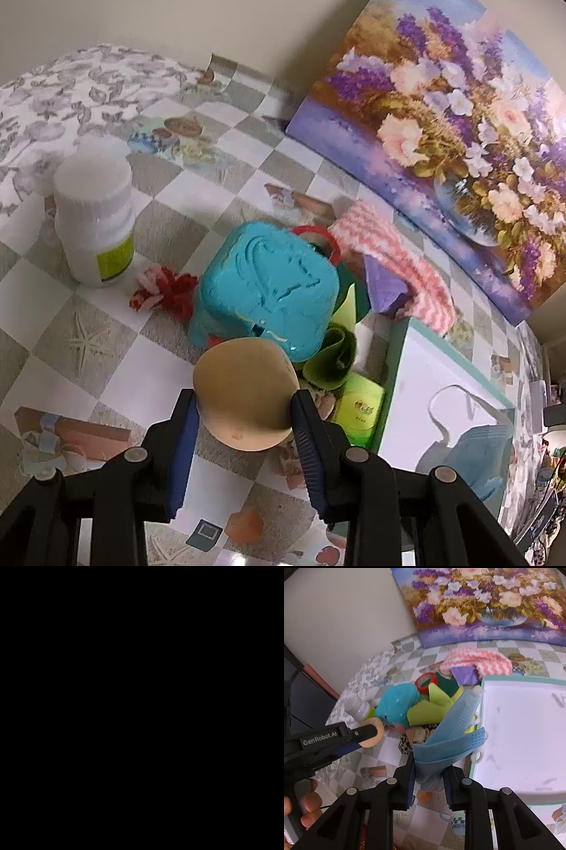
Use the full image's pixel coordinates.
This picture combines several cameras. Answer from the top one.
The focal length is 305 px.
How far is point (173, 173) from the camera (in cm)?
29.8
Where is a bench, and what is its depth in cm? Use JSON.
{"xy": [45, 355], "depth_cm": 19.6}
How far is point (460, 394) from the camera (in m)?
0.32
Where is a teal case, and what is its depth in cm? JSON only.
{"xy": [268, 291], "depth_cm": 17.4}
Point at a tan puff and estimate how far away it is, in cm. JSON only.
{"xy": [244, 395], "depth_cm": 11.5}
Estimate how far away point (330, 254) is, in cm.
26.7
